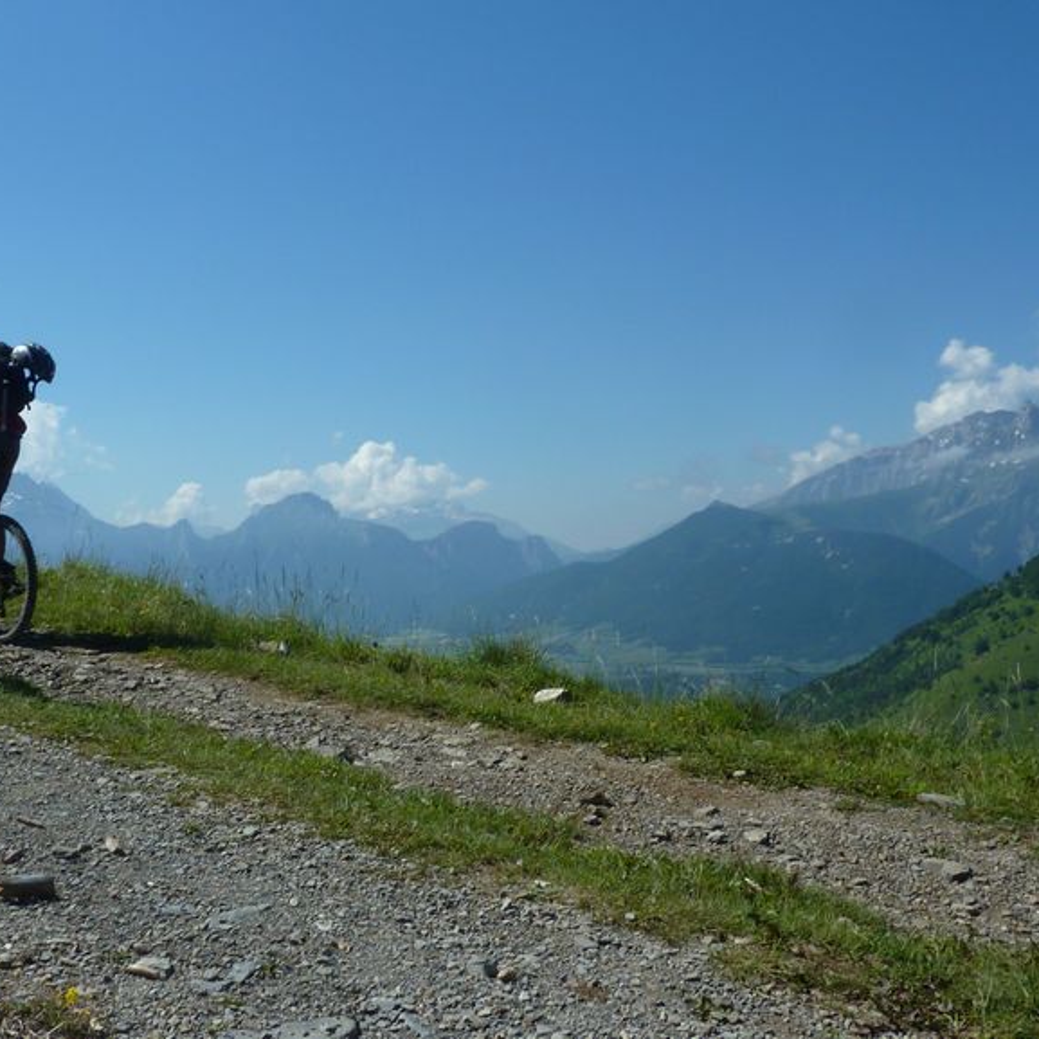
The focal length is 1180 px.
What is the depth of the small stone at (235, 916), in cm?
464.1
